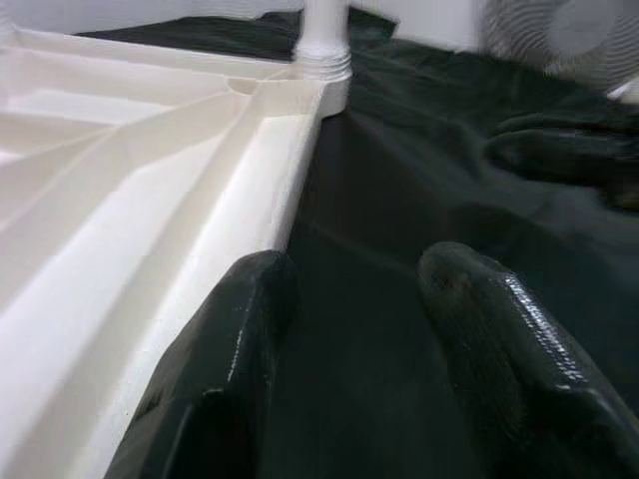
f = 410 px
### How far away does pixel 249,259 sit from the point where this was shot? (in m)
Around 0.087 m

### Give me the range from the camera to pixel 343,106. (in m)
Around 0.382 m

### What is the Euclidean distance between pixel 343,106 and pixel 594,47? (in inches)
Around 16.8 in

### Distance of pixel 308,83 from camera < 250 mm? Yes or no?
No

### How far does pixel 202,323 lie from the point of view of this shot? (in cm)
Around 6.7 cm

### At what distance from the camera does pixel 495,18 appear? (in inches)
Around 22.7 in

